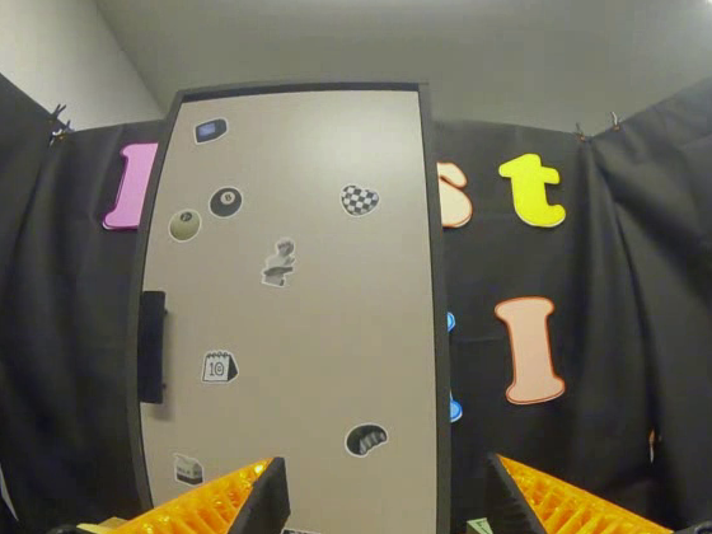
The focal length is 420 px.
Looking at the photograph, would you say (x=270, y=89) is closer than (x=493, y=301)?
Yes

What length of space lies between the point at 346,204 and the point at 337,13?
240.3 centimetres

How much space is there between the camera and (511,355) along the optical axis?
102.7 centimetres

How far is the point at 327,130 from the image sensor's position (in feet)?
1.71

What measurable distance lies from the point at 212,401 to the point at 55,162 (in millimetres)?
1363

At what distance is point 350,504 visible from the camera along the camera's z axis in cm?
38.1

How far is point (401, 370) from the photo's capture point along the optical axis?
42.1 cm

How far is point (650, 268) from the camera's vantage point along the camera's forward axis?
0.74 meters

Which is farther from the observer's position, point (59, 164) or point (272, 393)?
point (59, 164)

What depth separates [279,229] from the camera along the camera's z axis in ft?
1.57

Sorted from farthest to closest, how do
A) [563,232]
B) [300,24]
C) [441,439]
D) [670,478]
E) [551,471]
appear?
[300,24]
[563,232]
[551,471]
[670,478]
[441,439]

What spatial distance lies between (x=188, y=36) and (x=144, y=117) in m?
0.98

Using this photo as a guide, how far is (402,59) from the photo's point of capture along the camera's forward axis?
2513 mm

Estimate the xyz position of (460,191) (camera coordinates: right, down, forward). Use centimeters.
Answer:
(31.8, -26.7, 119.6)

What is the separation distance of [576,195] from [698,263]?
1.462 ft

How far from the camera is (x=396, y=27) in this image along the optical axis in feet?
7.31

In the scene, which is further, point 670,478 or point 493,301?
point 493,301

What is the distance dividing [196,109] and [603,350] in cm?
100.7

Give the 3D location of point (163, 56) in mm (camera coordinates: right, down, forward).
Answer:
(-1412, -1745, 2331)

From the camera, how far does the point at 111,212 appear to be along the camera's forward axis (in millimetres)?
1079

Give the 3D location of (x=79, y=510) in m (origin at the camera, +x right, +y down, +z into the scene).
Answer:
(-0.869, 0.805, 0.797)

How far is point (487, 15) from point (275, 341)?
2.68 metres

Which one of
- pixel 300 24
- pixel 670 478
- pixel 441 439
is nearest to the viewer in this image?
pixel 441 439
